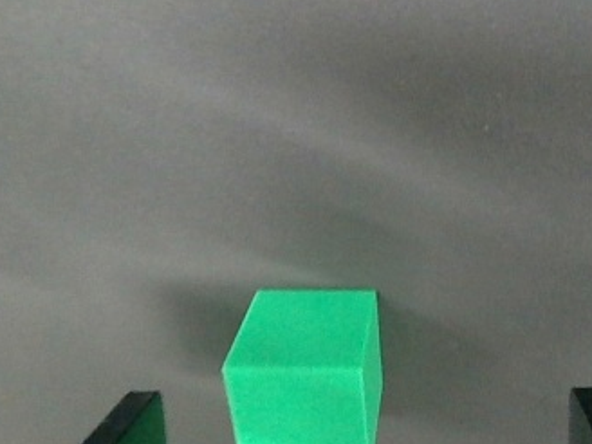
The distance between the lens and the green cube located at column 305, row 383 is 17.7 cm.
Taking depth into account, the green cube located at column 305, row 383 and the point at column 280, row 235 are 4.1 cm apart.
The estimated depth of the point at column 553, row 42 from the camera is 15.7 cm.
